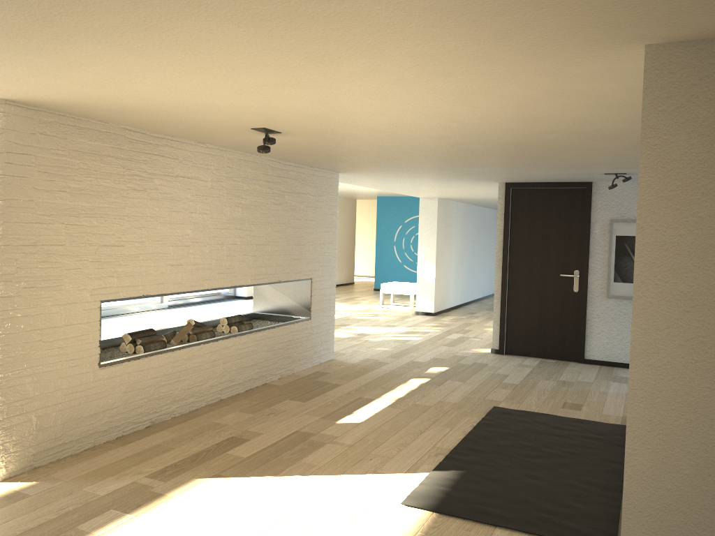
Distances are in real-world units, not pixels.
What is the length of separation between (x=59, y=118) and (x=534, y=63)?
2574 mm

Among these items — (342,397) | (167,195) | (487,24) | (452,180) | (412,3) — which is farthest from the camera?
(452,180)

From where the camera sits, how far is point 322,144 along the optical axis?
4395 millimetres

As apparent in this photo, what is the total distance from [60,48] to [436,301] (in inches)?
338

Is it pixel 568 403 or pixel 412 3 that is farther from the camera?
pixel 568 403

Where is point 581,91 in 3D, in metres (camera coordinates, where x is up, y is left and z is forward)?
(0.70, -0.93, 2.58)

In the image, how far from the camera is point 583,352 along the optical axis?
6.65 m

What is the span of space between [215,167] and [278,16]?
296cm

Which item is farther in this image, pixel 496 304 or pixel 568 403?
pixel 496 304

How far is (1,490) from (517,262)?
5404 millimetres

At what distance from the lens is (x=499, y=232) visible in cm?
703

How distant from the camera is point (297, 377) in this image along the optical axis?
567 centimetres

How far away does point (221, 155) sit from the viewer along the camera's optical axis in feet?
15.4

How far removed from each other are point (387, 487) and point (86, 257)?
2.15 m

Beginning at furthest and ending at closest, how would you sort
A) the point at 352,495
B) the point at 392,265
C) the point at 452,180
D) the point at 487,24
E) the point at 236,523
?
the point at 392,265 → the point at 452,180 → the point at 352,495 → the point at 236,523 → the point at 487,24

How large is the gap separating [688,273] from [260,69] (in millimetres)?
1663

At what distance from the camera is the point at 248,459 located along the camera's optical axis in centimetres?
360

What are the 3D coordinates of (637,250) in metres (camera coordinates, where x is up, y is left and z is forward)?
(0.03, -0.89, 1.97)

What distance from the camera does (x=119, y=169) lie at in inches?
150

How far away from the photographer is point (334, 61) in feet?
7.34

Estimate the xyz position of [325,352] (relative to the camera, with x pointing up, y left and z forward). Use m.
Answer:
(-0.95, 0.33, 6.36)

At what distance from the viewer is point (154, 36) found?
2014 mm

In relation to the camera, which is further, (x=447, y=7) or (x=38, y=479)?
(x=38, y=479)
